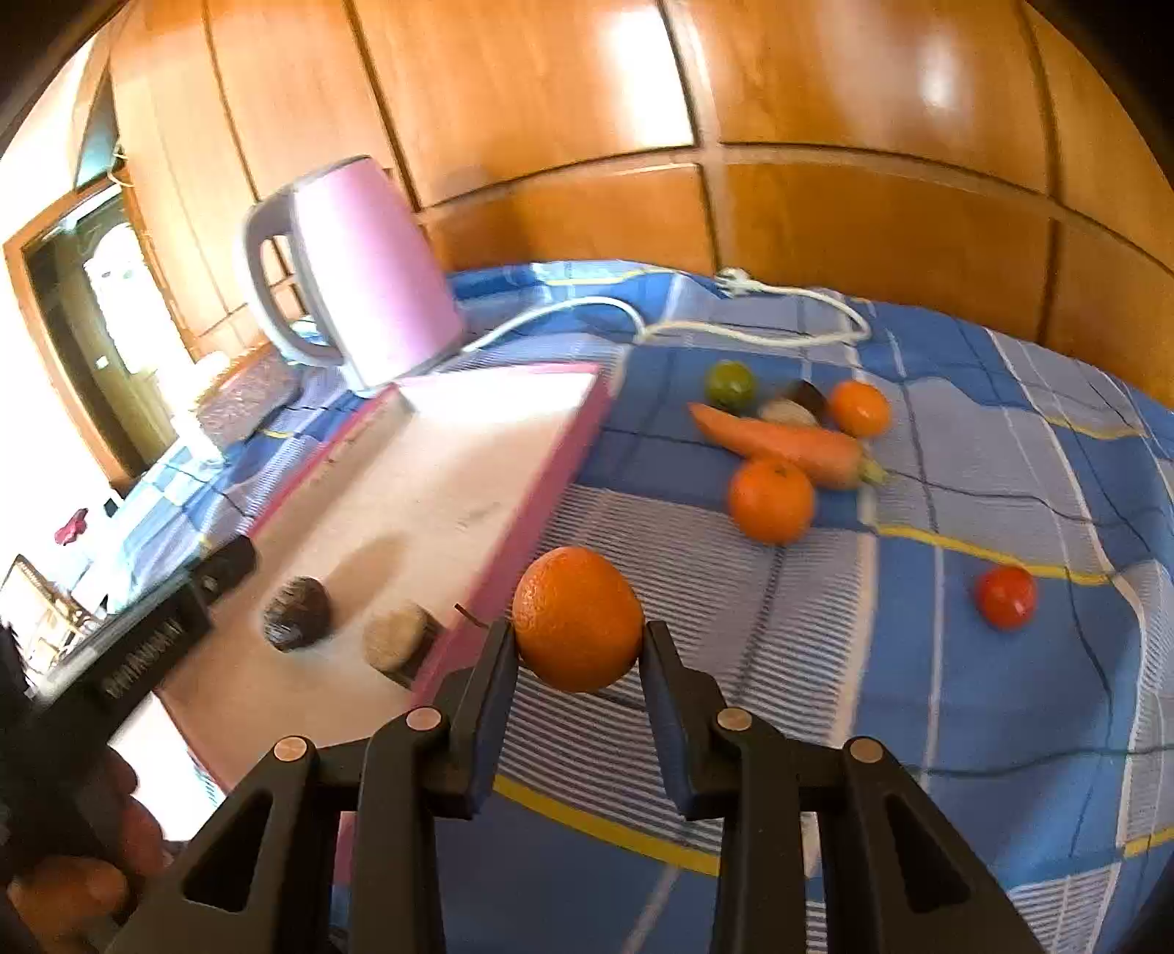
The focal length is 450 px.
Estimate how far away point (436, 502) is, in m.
0.259
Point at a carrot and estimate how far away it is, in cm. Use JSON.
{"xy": [833, 459], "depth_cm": 19.5}
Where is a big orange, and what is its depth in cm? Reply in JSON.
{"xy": [577, 610], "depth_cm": 10.8}
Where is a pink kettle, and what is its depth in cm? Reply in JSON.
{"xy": [376, 296], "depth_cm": 35.3}
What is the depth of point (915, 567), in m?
0.162
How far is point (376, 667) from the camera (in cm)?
15.6
